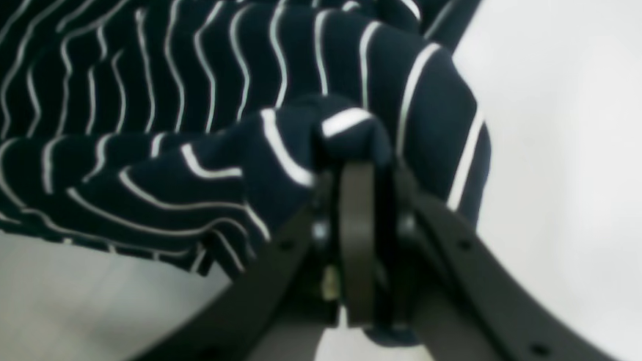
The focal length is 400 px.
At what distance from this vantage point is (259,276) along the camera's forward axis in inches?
3.01

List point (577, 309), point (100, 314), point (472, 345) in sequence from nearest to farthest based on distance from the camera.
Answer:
point (472, 345) → point (577, 309) → point (100, 314)

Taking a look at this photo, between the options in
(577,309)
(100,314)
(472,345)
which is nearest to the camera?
(472,345)

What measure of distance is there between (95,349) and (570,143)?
289 millimetres

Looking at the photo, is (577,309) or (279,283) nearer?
(279,283)

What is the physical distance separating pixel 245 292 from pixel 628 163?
0.649 ft

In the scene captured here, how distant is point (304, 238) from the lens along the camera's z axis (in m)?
0.087

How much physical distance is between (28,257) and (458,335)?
30.2 centimetres

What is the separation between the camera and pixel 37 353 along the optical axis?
0.853ft

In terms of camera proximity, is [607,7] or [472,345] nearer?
[472,345]

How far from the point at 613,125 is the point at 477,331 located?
18.5cm

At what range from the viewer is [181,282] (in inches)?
9.50

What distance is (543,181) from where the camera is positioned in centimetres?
19.1

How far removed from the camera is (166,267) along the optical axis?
0.248 m

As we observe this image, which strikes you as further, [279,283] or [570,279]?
[570,279]

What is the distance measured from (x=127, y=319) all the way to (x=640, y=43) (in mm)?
325

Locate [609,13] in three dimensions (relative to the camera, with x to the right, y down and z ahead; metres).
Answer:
(0.159, -0.093, 0.208)

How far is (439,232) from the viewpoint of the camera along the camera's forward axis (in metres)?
0.085

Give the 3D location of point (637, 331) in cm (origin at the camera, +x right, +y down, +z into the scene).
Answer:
(14.0, 6.6, 15.6)

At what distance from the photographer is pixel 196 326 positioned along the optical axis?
64 millimetres

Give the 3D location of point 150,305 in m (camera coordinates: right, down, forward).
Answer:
(-0.097, 0.073, 0.244)

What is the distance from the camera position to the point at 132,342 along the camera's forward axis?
0.788 feet
